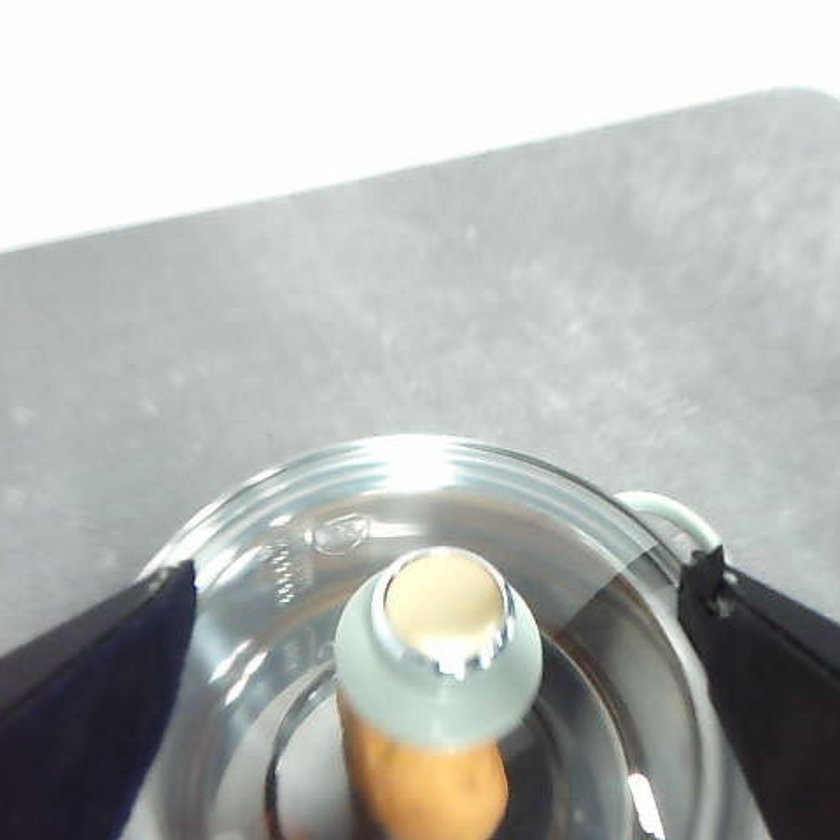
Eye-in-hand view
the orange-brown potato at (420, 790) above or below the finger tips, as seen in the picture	below
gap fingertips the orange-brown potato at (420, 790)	7.6 in
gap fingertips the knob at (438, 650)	4.3 in
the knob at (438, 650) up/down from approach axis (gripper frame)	down: 2.9 in
